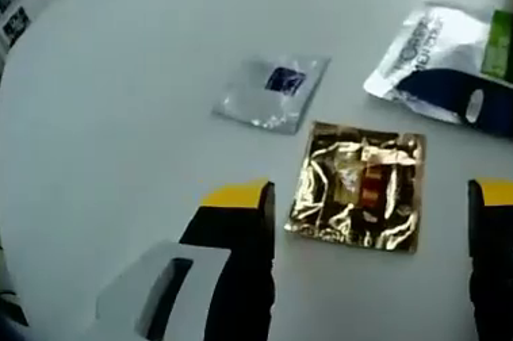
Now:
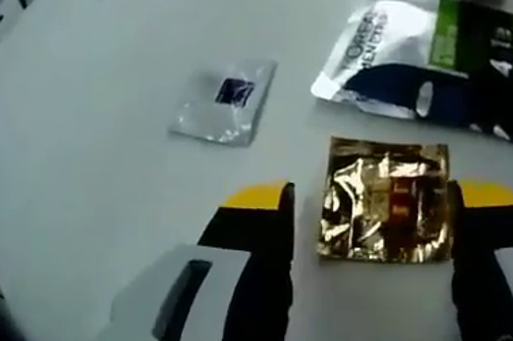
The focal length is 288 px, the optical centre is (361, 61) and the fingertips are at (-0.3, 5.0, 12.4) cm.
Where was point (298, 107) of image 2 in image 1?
[349, 101]
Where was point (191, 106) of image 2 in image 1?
[239, 90]
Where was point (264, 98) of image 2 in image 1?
[315, 89]
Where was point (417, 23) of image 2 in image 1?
[471, 32]
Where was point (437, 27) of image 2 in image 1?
[490, 38]
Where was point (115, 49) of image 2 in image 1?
[164, 30]
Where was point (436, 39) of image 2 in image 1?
[488, 49]
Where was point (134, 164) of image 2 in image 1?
[172, 141]
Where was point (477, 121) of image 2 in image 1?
out of view
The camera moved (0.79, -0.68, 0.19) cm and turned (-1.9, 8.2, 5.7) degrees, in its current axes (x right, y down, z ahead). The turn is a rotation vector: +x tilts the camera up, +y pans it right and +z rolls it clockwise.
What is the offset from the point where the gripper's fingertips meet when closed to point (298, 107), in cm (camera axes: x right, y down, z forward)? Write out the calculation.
Match in image 1: (349, 101)
Lens distortion: too large to triangulate
Depth by eye ~ 16.7 cm
Right of the camera = (x - centre x) * depth / focal length = (298 - 361) * 16.7 / 288 = -3.7 cm
Down from the camera = (y - centre y) * depth / focal length = (107 - 61) * 16.7 / 288 = 2.7 cm
From the fingertips = (right, down, depth) - fingertips = (-3.7, 2.7, 16.7) - (-0.3, 5.0, 12.4) = (-3.4, -2.3, 4.3) cm
Would closing now pinch that exact spot? no
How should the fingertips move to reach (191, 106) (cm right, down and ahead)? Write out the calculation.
Match in image 1: (239, 90)
Lens distortion: too large to triangulate
Depth by eye ~ 16.7 cm
Right of the camera ~ -11.4 cm
Down from the camera ~ 3.0 cm
From the fingertips = (right, down, depth) - fingertips = (-11.4, 3.0, 16.7) - (-0.3, 5.0, 12.4) = (-11.1, -2.0, 4.3) cm
Would closing now pinch that exact spot? no
